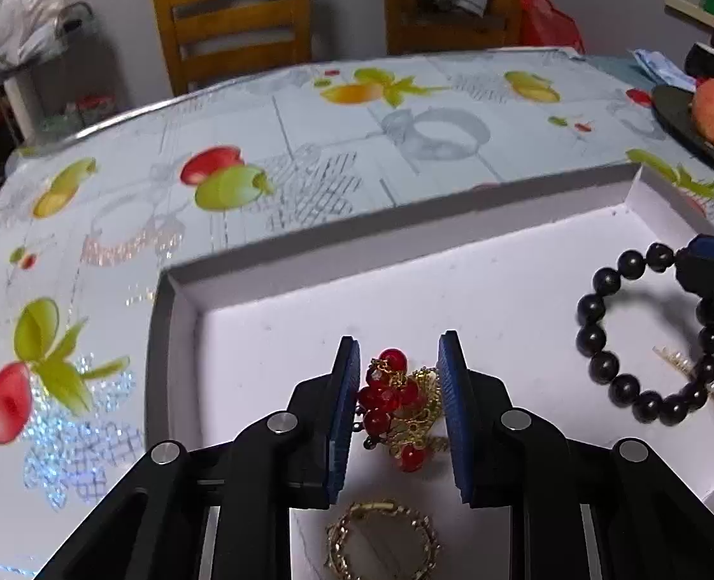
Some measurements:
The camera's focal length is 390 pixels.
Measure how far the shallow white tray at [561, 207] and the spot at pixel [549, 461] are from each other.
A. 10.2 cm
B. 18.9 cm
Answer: B.
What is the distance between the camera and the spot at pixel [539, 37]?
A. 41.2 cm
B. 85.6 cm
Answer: B.
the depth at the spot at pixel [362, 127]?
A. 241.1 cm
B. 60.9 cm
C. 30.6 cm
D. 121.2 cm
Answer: C.
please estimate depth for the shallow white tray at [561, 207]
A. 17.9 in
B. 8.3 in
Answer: B.
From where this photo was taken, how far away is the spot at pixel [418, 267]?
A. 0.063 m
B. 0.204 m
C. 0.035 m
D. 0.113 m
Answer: B.
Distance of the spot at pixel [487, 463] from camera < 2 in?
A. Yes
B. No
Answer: B.
